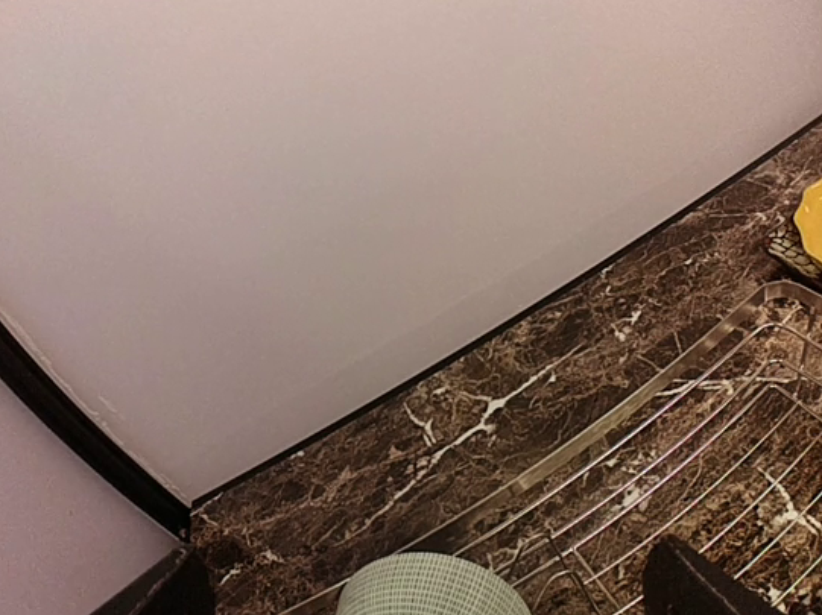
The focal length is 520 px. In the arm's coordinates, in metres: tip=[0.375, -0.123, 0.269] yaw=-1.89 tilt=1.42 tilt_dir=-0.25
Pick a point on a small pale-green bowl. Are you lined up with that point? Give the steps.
Small pale-green bowl: at (415, 606)
Where the gripper would land, going straight down: below the picture
Gap right in the picture ~ -0.061 m
Gap up in the picture ~ 0.055 m
Picture right, in the arm's axes = (cos(yaw), sin(yaw)) = (cos(-1.89), sin(-1.89)) = (-0.314, -0.949)
Picture up, in the arm's axes = (-sin(yaw), cos(yaw)) = (0.949, -0.314)
Move = gap right * picture right + gap up * picture up = -0.061 * (-0.314, -0.949) + 0.055 * (0.949, -0.314) = (0.071, 0.041) m
Target = tip + move = (0.375, -0.123) + (0.071, 0.041) = (0.446, -0.082) m
Length of the move = sqrt(0.071**2 + 0.041**2) = 0.082 m
Lined up (within 0.02 m)? 0.082 >= 0.02, so no
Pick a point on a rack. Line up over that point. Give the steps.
Rack: at (766, 450)
Where the gripper would land, going straight down: below the picture
Gap right in the picture ~ 0.164 m
Gap up in the picture ~ 0.152 m
Picture right, in the arm's axes = (cos(yaw), sin(yaw)) = (cos(-1.89), sin(-1.89)) = (-0.314, -0.949)
Picture up, in the arm's axes = (-sin(yaw), cos(yaw)) = (0.949, -0.314)
Move = gap right * picture right + gap up * picture up = 0.164 * (-0.314, -0.949) + 0.152 * (0.949, -0.314) = (0.093, -0.203) m
Target = tip + move = (0.375, -0.123) + (0.093, -0.203) = (0.468, -0.326) m
Length of the move = sqrt(0.093**2 + (-0.203)**2) = 0.223 m
Lined up already (within 0.02 m)? 0.223 >= 0.02, so no
